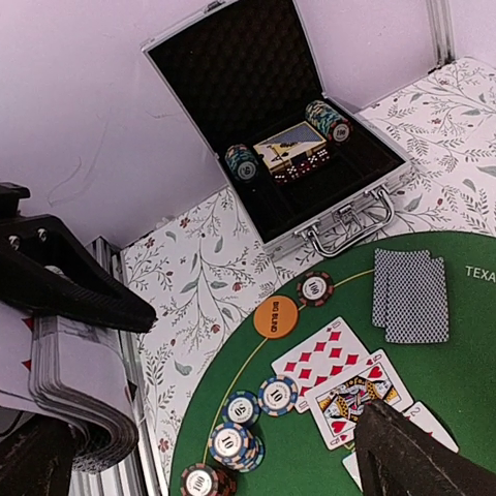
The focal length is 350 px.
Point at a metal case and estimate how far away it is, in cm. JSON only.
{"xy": [199, 56], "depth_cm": 40.2}
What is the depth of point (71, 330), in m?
0.112
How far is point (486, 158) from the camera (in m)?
0.336
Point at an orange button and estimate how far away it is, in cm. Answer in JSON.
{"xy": [277, 314], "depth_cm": 36.3}
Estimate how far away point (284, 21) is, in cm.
39.0
